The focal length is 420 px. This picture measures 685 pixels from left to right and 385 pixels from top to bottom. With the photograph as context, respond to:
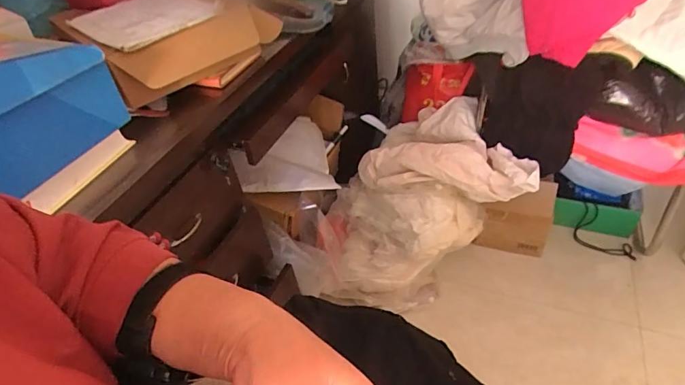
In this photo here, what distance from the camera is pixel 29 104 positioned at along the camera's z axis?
1.556 ft

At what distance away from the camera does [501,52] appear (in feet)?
3.65

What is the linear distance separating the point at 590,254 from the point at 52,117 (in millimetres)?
1459

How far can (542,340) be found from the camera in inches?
45.47

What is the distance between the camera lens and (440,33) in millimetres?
1220

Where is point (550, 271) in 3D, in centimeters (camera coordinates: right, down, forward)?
(66.7, 25.1, 131.9)

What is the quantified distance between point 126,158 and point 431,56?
1.04 metres

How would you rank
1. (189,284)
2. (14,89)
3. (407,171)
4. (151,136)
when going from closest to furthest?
(189,284) < (14,89) < (151,136) < (407,171)

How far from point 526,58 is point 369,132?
0.62 meters

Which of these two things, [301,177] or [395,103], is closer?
[301,177]

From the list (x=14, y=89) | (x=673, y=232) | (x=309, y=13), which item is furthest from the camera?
(x=673, y=232)

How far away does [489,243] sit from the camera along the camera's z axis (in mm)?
1360

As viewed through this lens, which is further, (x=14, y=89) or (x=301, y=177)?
(x=301, y=177)

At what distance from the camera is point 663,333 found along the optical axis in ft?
3.62

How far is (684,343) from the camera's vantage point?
107.8 cm

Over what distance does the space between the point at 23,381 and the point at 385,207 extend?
945mm

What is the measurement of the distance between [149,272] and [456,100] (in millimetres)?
1159

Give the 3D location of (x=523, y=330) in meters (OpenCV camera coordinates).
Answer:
(0.518, 0.393, 1.182)

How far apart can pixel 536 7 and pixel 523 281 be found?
798 mm

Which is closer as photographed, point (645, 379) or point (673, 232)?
point (645, 379)

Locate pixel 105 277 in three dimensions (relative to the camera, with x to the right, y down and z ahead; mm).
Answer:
(-177, 64, 320)

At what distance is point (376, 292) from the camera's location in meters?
1.14

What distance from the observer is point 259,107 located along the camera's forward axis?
0.90m
